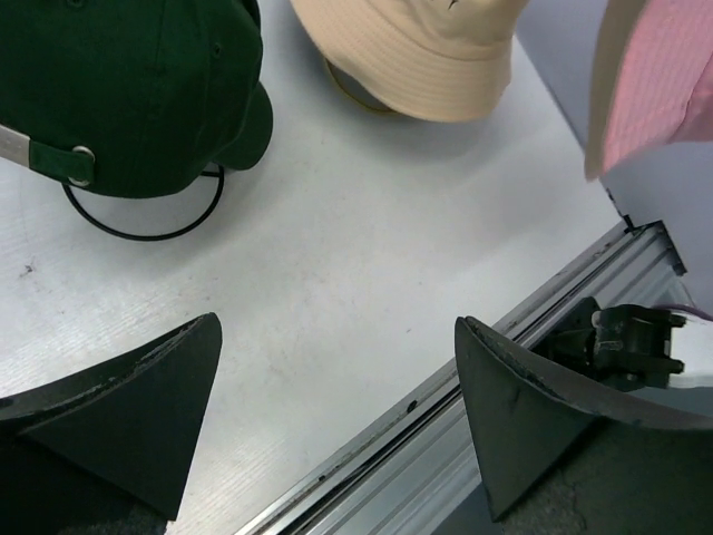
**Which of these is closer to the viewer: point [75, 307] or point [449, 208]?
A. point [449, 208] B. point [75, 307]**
B

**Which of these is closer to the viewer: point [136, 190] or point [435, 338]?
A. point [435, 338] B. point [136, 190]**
B

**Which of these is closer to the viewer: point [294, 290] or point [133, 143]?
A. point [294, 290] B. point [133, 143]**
B

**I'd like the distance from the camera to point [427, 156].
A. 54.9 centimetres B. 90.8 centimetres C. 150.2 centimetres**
A

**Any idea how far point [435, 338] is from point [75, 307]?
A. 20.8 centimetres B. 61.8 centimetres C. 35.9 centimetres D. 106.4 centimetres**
C

